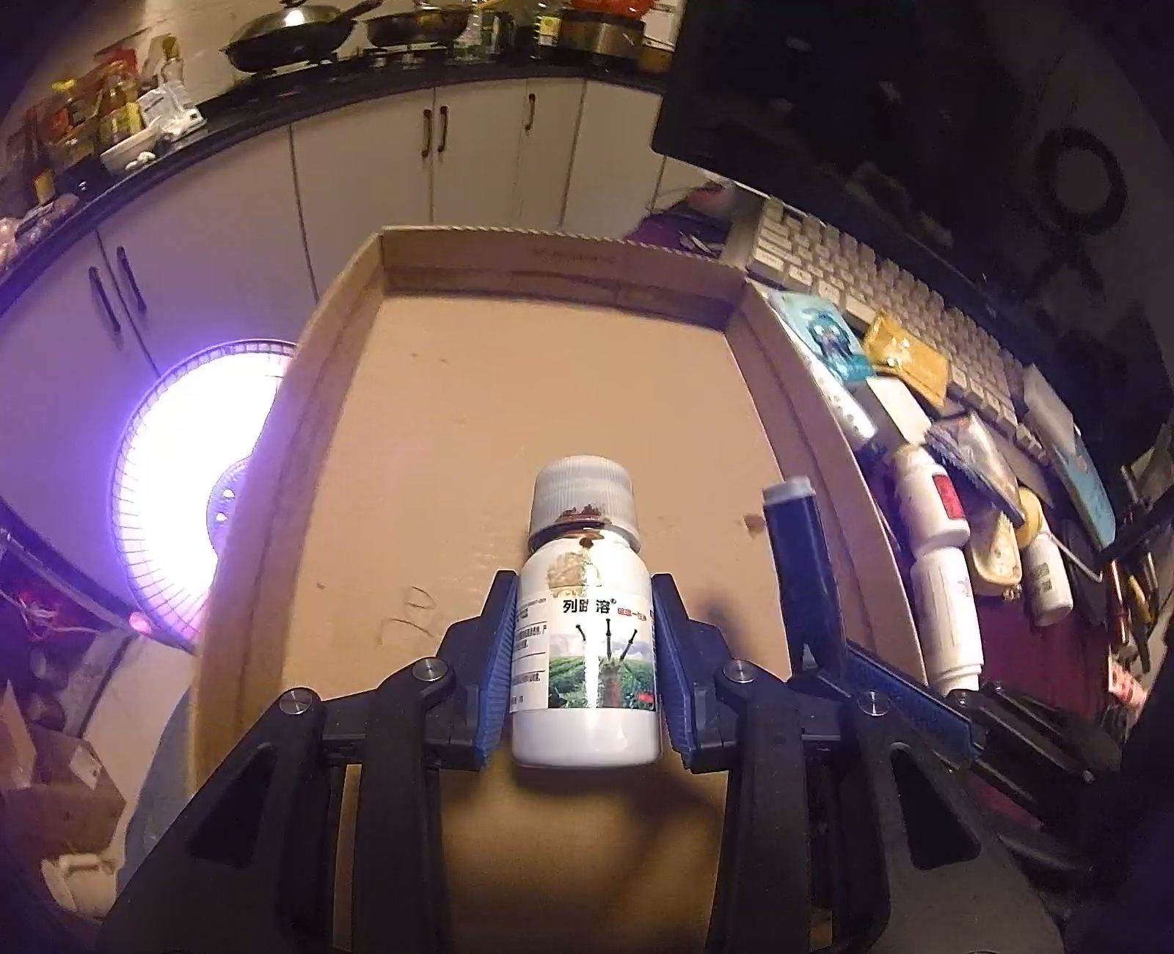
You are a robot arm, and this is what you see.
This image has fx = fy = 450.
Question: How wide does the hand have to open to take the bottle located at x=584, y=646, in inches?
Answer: 1.2 in

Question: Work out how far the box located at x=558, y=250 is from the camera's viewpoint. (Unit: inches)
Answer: 8.2 in

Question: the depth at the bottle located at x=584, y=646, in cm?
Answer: 8.6 cm

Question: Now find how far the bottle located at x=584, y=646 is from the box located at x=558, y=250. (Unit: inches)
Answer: 7.6 in

